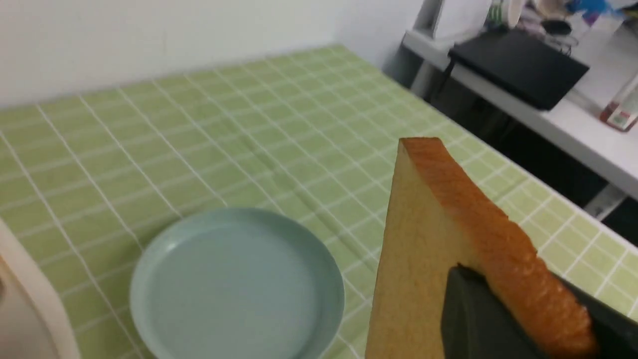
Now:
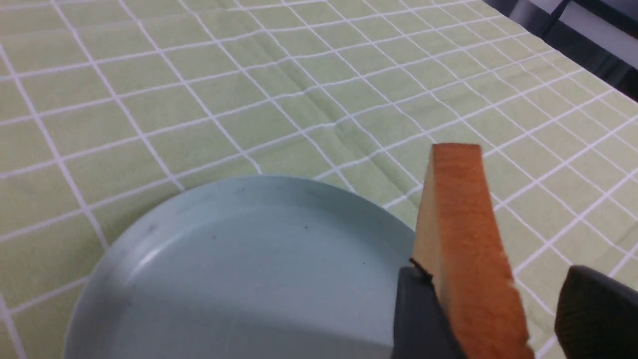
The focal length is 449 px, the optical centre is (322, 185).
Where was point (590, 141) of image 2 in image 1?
hidden
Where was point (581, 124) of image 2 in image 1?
hidden
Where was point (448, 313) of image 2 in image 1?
on the gripper
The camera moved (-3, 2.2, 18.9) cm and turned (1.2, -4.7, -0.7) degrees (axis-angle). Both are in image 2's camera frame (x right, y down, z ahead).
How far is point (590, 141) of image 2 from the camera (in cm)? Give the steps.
Same point in image 1: hidden, so can't triangulate
Estimated depth ≈ 40.3 cm
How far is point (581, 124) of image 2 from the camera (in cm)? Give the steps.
Same point in image 1: hidden, so can't triangulate
Estimated depth ≈ 42.3 cm
